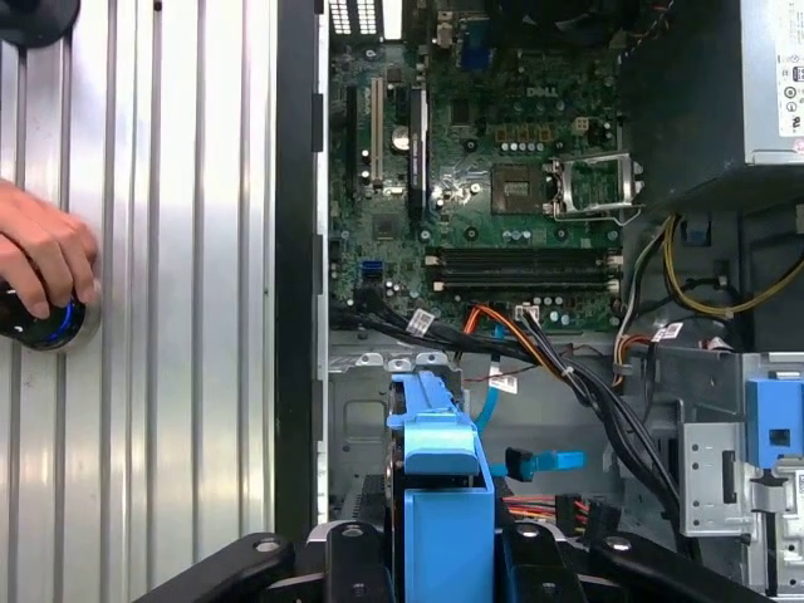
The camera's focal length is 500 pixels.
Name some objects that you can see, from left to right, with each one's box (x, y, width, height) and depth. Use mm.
- green motherboard: [329, 14, 293, 319], 415 mm
- black cable bundle: [330, 289, 370, 271], 319 mm
- metal power supply: [621, 0, 183, 211], 302 mm

